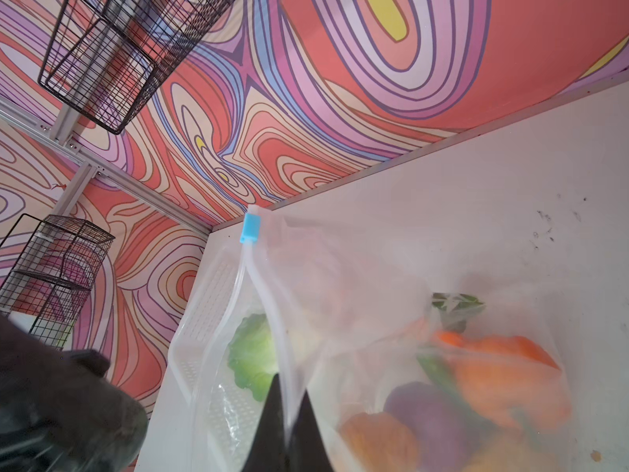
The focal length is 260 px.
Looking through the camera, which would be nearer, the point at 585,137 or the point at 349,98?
the point at 585,137

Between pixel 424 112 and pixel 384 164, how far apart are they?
4.57 inches

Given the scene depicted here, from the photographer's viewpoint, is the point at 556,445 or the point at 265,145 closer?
the point at 556,445

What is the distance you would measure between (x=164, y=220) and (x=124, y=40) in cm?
52.1

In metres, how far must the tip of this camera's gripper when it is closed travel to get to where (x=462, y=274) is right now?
0.35

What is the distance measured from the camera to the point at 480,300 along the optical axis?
0.35 meters

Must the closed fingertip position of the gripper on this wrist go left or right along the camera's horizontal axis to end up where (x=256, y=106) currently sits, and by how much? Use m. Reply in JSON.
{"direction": "left", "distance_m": 0.105}

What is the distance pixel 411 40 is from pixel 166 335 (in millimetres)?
877

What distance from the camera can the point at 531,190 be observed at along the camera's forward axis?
37.4 centimetres

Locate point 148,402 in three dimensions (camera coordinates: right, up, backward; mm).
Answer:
(-462, -430, -688)

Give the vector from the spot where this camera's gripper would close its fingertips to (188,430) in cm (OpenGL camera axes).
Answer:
(-25.5, -33.1, -43.5)

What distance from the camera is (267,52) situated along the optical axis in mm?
425

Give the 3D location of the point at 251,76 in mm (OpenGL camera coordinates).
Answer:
(-115, 266, -458)

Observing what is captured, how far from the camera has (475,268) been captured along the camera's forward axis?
36.9cm

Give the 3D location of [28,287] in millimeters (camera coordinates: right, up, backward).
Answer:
(-624, -105, -513)

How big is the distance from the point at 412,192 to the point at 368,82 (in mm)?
189

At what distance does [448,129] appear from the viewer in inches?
19.45

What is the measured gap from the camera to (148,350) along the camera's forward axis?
0.71 metres

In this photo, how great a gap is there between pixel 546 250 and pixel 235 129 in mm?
545

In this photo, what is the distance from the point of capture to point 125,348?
26.21 inches

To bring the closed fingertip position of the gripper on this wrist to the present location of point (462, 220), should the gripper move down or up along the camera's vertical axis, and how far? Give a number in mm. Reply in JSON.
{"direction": "up", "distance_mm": 71}

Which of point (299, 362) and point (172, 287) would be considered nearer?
point (299, 362)

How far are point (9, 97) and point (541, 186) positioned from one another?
40.37 inches

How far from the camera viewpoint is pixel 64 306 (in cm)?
55.4

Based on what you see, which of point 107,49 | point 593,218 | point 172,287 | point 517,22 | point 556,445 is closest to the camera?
point 556,445

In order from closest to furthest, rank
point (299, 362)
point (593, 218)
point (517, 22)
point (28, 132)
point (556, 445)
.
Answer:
point (299, 362) → point (556, 445) → point (593, 218) → point (517, 22) → point (28, 132)

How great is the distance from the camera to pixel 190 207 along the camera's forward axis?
0.83 metres
